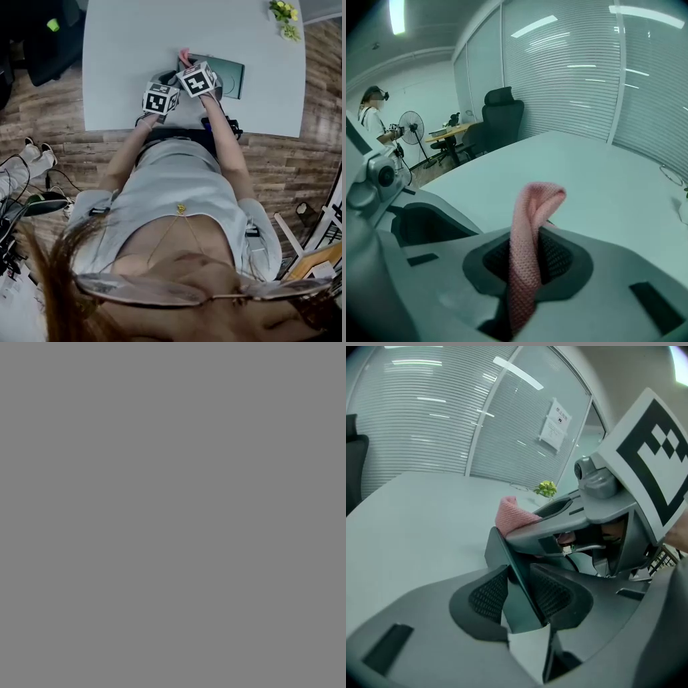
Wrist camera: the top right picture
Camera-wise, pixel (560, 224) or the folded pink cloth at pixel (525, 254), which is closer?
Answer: The folded pink cloth at pixel (525, 254)
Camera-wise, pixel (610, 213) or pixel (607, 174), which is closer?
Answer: Pixel (610, 213)
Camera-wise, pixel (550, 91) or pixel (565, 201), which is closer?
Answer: Pixel (565, 201)
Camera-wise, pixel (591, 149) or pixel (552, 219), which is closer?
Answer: Pixel (552, 219)
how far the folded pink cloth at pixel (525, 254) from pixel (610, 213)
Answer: 22.2cm
